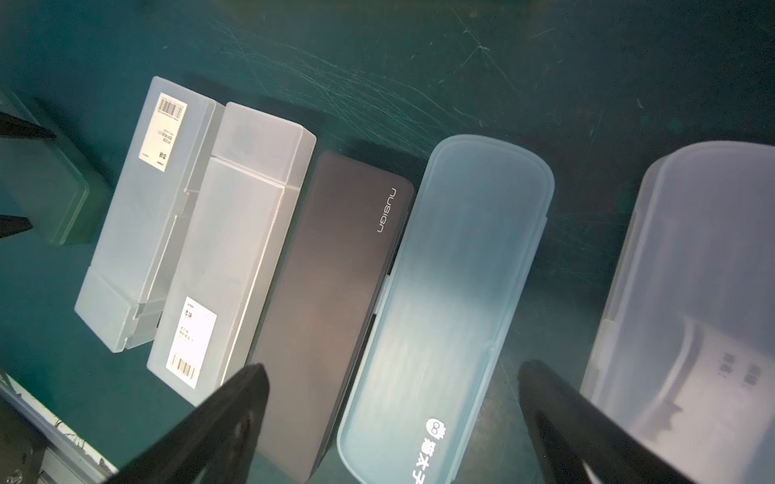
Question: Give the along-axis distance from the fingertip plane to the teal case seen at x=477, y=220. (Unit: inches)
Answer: 3.4 in.

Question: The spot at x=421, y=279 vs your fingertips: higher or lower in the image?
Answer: Higher.

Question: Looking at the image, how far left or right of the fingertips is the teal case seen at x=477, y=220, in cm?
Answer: Right 5.3 cm.

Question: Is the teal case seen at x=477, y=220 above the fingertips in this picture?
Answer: Yes.

